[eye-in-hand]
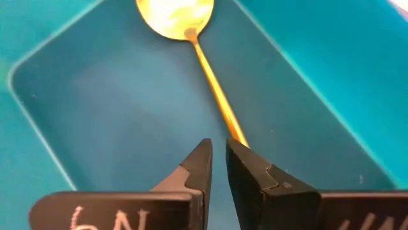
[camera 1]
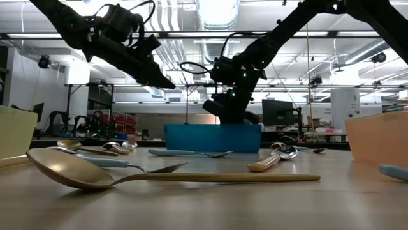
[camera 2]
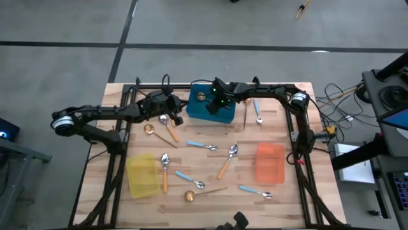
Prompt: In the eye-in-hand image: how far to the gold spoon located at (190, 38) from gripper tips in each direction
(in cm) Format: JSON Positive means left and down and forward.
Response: {"left_cm": 2, "down_cm": -5, "forward_cm": 6}

